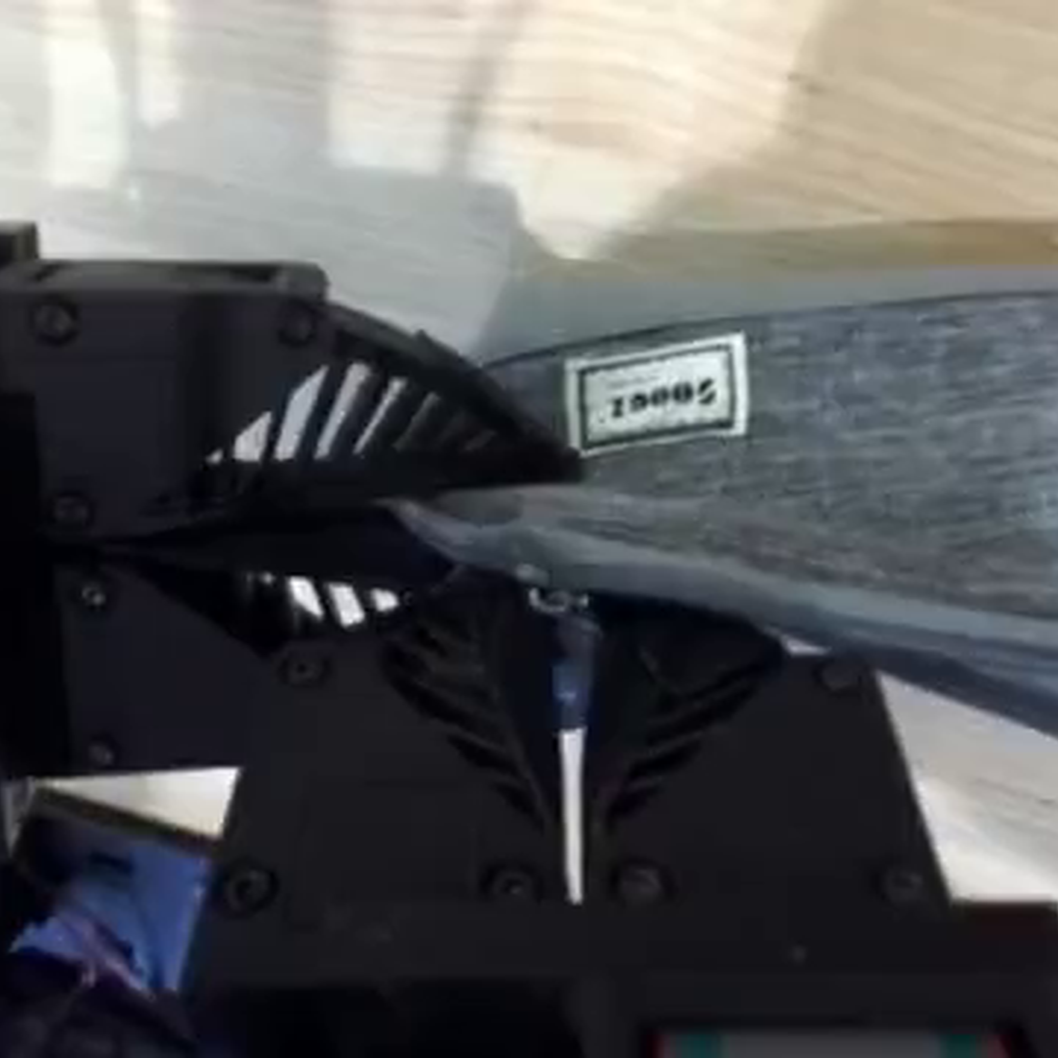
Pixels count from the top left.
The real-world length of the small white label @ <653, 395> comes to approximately 0.035 m.
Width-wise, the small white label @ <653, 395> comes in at 0.019 m.
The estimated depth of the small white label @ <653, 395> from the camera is 0.210 m.
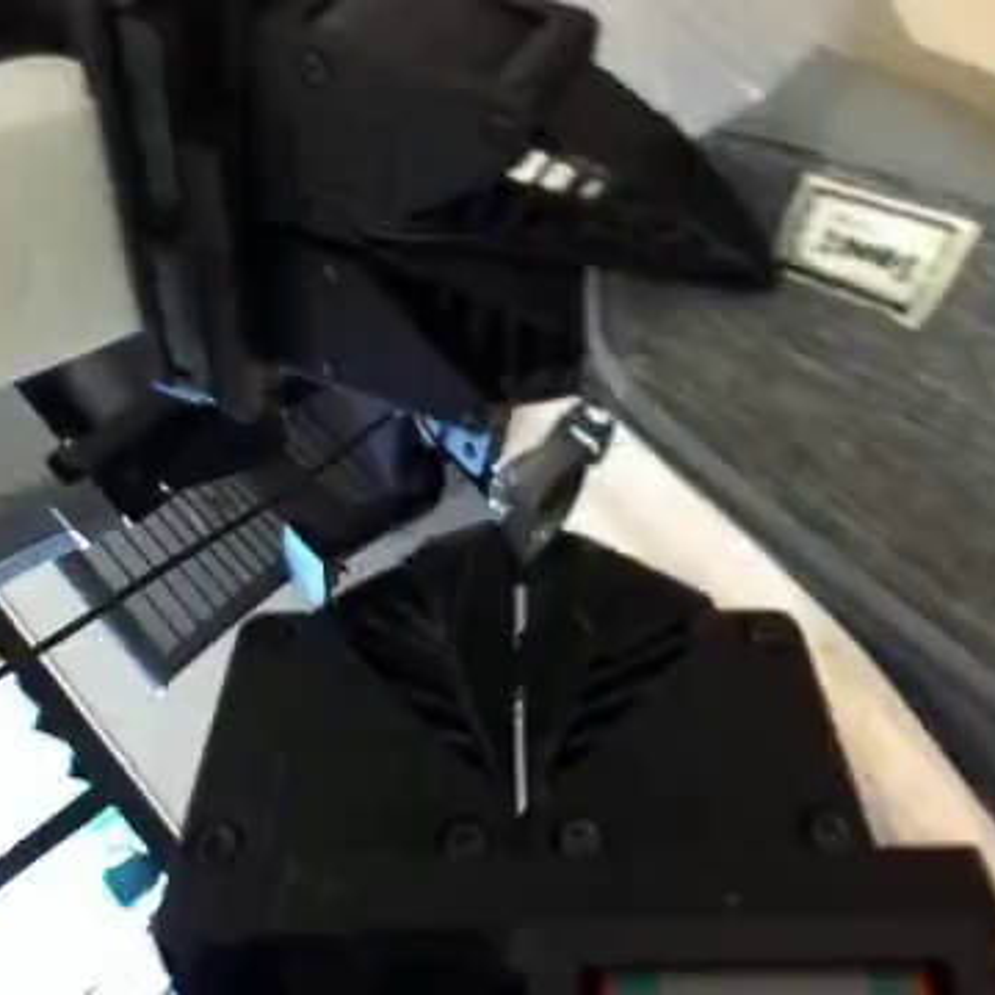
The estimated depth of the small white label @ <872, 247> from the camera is 0.188 m.
